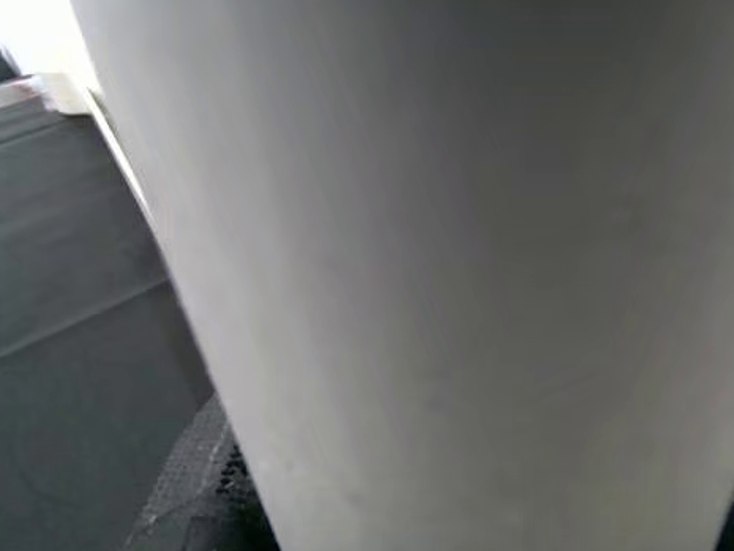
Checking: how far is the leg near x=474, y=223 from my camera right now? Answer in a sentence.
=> The distance from the camera to the leg near x=474, y=223 is 4.3 centimeters.
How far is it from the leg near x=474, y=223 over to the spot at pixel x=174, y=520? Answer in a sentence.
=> The distance of the leg near x=474, y=223 from the spot at pixel x=174, y=520 is about 4.2 centimeters.
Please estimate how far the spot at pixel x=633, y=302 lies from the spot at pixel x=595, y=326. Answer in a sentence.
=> The direct distance between the spot at pixel x=633, y=302 and the spot at pixel x=595, y=326 works out to 0.3 centimeters.
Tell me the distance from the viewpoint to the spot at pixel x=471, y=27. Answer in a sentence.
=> In camera coordinates, the spot at pixel x=471, y=27 has a depth of 3.6 centimeters.
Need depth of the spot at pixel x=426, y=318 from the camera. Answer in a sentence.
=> The camera is separated from the spot at pixel x=426, y=318 by 4.8 centimeters.
